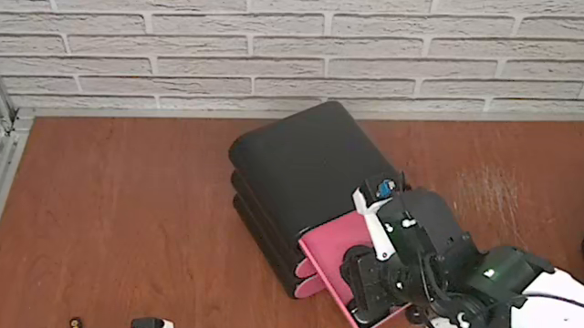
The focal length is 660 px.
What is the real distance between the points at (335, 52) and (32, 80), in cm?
55.5
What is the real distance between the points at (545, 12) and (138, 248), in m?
0.773
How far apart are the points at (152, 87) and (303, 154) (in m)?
0.396
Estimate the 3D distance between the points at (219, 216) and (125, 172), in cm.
19.3
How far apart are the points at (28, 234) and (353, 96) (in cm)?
61.8
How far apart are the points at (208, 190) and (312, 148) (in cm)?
23.8
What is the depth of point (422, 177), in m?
1.140
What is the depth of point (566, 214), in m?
1.098
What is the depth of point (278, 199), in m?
0.910
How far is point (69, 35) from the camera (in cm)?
113.3
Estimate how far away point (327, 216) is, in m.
0.870
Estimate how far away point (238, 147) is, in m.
0.956
